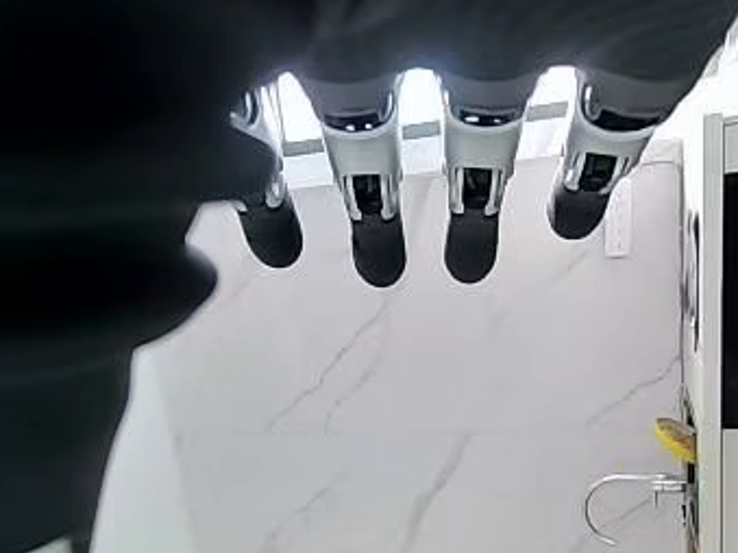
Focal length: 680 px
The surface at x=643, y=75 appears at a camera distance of 0.089 m.
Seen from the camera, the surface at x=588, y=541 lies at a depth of 2.147 m.
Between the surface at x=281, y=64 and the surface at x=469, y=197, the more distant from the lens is the surface at x=469, y=197.
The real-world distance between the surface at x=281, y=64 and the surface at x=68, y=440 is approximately 0.040 m.
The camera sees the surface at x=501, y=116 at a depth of 0.113 m.
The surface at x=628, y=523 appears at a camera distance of 2.095 m.
